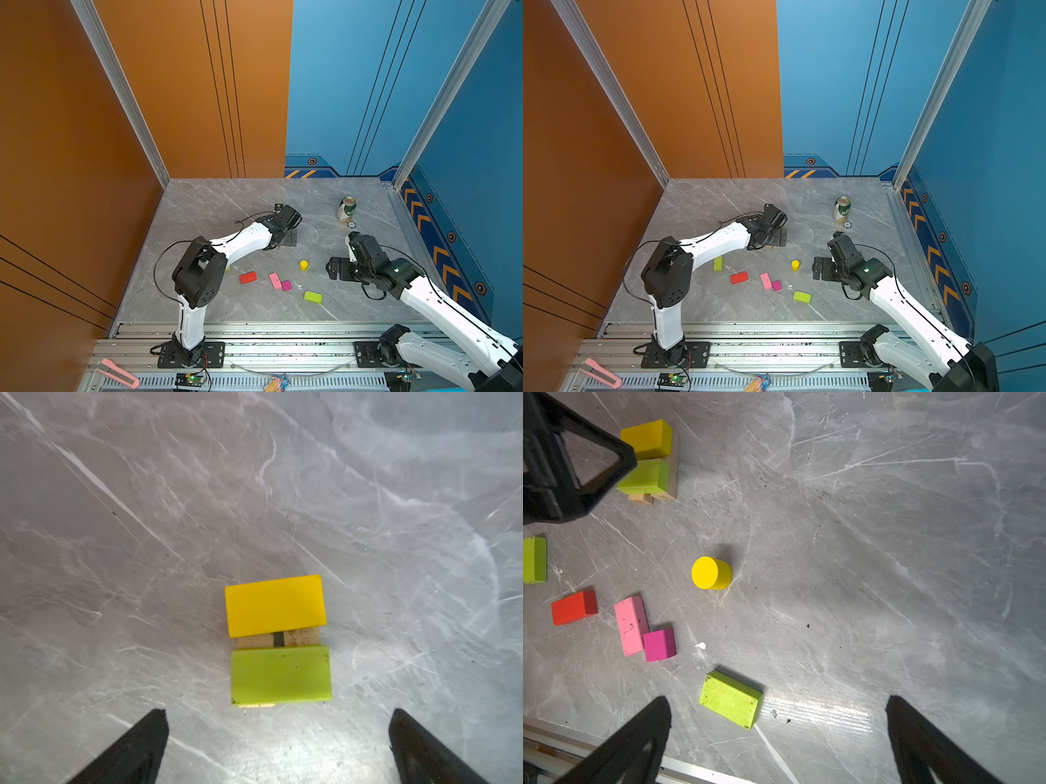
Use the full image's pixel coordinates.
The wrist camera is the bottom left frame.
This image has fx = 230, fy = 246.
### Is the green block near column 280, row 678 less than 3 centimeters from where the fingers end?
No

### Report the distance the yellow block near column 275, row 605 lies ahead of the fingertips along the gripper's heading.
Something like 6.3 centimeters.

